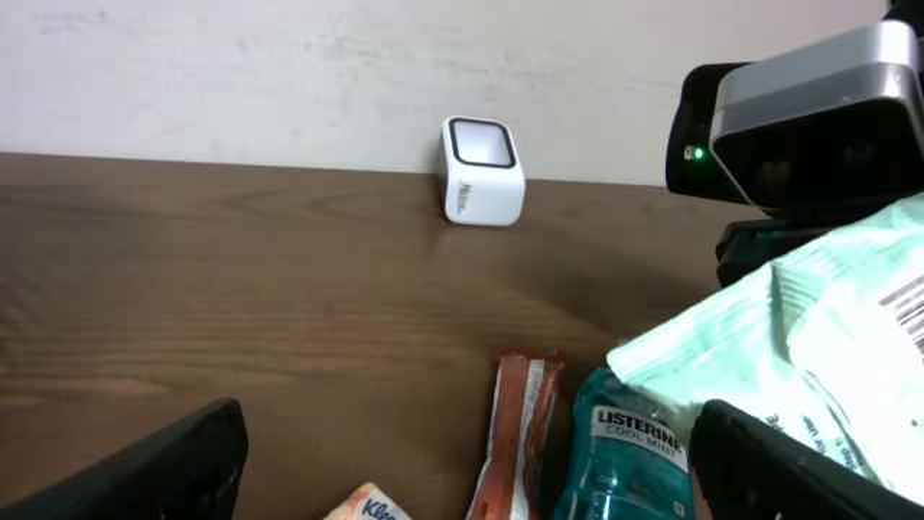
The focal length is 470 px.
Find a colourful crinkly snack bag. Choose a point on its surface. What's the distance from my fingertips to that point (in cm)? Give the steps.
Where the fingertips would meet: pixel (460, 426), depth ≈ 9.5 cm
Colourful crinkly snack bag: pixel (527, 373), depth ≈ 31.5 cm
Ahead = object depth - fingertip depth = 31.5 - 9.5 = 22.0 cm
Right of the fingertips ≈ 4.3 cm
Down from the fingertips ≈ 4.2 cm
Total distance = sqrt(ahead^2 + right^2 + down^2) = sqrt(22.0^2 + 4.3^2 + 4.2^2) = 22.8 cm
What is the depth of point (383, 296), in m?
0.399
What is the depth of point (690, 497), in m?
0.250
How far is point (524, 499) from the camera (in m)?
0.253
